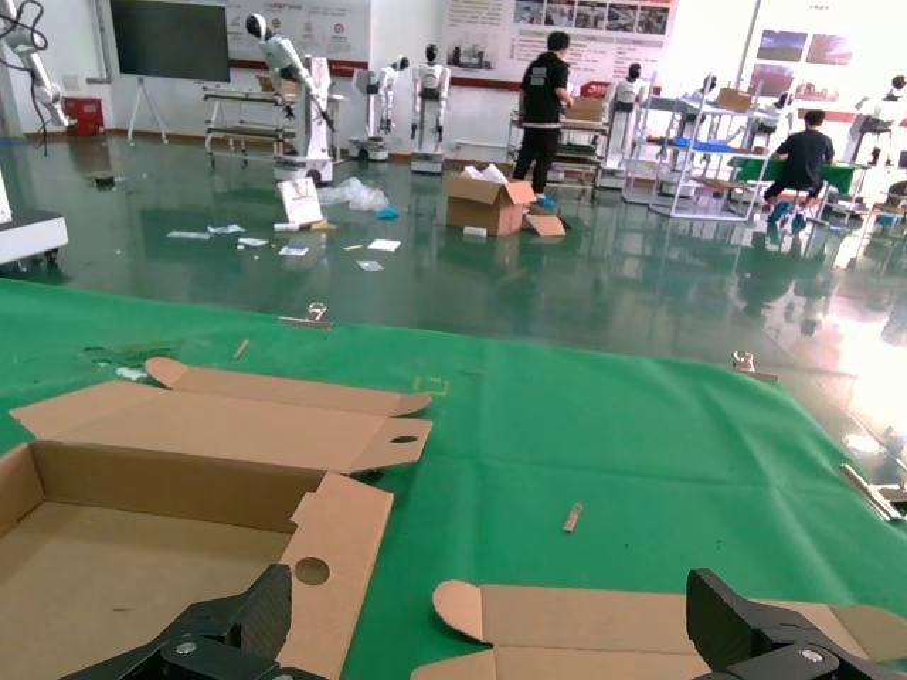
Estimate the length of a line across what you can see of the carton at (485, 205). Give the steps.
Physical size ≈ 57.3 cm
Opposite edges: (448, 201), (522, 210)
Apparent size = √((522 − 448)² + (210 − 201)²) = 75 px
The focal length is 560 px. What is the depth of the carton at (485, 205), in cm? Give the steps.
Distance from the camera = focal length × physical size ÷ apparent size = 560 × 57.3 ÷ 75 = 427.8 cm
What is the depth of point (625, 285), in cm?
365.7
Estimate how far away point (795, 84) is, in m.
4.999
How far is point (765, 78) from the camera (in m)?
5.038
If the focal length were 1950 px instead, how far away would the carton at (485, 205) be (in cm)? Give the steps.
Distance from the camera = focal length × physical size ÷ apparent size = 1950 × 57.3 ÷ 75 = 1489.8 cm
